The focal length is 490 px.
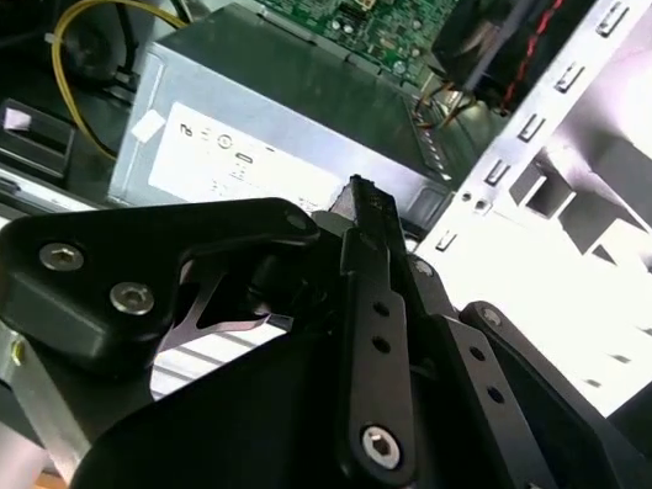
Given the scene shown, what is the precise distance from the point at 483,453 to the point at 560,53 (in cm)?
15.3

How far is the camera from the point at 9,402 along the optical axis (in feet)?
0.275

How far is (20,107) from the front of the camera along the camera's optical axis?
0.695 feet

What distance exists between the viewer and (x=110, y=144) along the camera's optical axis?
304 mm

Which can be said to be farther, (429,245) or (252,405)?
(429,245)

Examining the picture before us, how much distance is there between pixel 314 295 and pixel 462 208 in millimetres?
116

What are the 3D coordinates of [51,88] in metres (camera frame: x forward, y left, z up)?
(0.321, 0.182, 0.104)

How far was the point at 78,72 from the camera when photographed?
347 mm

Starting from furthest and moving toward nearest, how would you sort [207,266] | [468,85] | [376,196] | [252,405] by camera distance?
[468,85], [376,196], [207,266], [252,405]

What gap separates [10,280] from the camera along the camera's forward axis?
0.072m

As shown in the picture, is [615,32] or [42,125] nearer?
[615,32]

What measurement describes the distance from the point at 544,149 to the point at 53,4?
1.180 feet

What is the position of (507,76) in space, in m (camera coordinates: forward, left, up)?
(0.191, -0.072, 0.066)

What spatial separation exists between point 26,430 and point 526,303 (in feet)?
1.431

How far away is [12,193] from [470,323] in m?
0.208

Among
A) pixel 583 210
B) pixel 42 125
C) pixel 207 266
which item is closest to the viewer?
pixel 207 266

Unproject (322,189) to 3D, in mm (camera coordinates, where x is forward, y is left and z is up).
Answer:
(222, 2, 25)

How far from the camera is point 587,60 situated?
0.565 ft

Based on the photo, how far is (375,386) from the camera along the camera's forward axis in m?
0.075

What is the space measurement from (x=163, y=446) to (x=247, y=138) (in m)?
0.167

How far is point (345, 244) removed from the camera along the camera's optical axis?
0.118 metres

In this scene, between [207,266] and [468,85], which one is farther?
[468,85]

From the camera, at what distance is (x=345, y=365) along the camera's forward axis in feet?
0.253
